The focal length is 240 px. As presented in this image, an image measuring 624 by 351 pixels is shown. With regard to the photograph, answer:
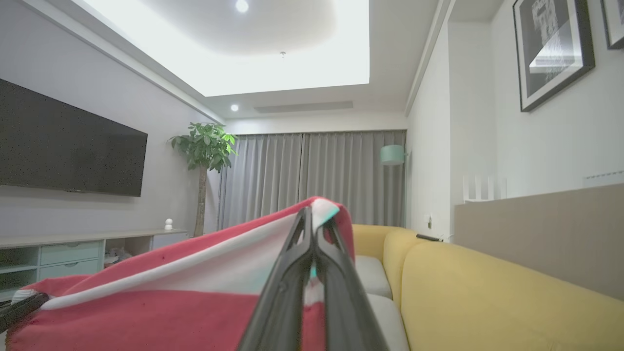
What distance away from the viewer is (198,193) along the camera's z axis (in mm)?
3350

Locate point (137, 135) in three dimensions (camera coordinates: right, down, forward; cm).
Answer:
(-185.3, -62.8, 250.2)

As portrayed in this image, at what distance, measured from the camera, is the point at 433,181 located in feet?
6.274

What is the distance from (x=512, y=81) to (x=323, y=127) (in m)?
2.565

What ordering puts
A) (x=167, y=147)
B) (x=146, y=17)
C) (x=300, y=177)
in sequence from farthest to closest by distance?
(x=300, y=177)
(x=167, y=147)
(x=146, y=17)

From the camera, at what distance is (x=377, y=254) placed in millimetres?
2502

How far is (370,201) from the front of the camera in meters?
3.461

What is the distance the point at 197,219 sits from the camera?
10.746ft

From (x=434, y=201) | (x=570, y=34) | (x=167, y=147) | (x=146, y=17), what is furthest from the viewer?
(x=167, y=147)

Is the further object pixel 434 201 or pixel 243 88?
pixel 243 88

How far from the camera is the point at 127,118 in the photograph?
247.2 cm

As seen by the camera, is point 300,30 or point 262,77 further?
point 262,77

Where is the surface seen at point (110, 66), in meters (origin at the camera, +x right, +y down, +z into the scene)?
(-1.984, -1.264, 2.274)

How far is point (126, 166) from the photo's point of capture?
94.51 inches

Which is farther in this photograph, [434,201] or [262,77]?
[262,77]

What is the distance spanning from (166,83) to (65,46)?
105.8 cm

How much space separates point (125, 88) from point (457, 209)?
3211mm

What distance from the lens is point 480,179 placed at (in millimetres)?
1401

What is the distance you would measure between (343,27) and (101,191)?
264.6cm

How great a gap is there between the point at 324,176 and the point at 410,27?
212.2cm

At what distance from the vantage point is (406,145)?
11.031 feet

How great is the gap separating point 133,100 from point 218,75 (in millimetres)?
986

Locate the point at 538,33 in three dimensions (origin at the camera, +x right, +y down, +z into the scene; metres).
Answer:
(1.015, -0.725, 1.012)
